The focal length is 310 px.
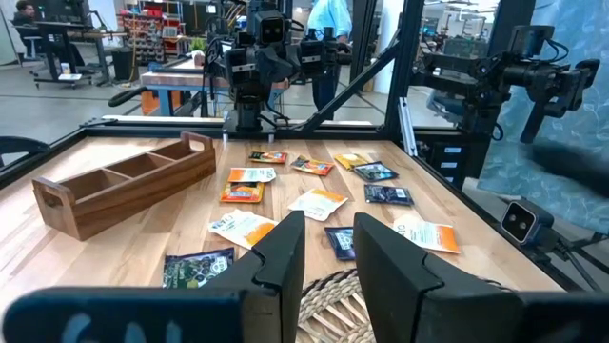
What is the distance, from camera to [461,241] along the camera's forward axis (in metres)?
0.41

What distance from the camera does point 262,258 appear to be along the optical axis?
0.228ft

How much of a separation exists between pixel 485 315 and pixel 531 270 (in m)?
0.42

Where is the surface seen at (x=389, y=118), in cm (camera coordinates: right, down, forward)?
(20.9, -13.9, 77.4)

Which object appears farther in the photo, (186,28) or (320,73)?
(186,28)

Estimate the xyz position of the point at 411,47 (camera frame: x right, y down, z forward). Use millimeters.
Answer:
(240, -289, 699)

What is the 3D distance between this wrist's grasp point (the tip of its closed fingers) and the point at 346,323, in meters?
0.21

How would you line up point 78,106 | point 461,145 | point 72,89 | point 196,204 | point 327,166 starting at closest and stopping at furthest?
1. point 196,204
2. point 327,166
3. point 461,145
4. point 78,106
5. point 72,89

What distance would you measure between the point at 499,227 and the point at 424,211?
102 millimetres

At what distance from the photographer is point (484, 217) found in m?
0.47

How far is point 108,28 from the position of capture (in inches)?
161.47

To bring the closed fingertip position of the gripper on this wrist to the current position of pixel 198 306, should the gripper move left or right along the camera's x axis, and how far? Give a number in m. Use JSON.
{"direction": "left", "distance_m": 0.022}

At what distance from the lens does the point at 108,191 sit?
38.7cm

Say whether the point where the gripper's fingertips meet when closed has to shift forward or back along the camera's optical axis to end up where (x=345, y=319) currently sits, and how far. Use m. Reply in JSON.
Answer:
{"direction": "forward", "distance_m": 0.175}

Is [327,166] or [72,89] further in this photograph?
[72,89]

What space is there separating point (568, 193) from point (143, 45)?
4.92 metres

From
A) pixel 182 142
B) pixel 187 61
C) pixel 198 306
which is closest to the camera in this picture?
pixel 198 306

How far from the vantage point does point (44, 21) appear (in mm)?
3894

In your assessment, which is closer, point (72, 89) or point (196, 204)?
point (196, 204)

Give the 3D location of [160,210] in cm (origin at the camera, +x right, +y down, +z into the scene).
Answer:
(-21.0, 5.2, 44.2)

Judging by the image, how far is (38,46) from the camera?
4.13m

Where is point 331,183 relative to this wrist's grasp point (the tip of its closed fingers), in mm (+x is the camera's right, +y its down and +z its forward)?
(35, -3, 442)

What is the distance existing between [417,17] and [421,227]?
49.5 centimetres

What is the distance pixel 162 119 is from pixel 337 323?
76.3cm

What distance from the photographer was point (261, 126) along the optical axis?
0.76 meters

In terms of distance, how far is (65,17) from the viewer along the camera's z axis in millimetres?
3927

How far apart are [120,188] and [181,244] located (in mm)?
116
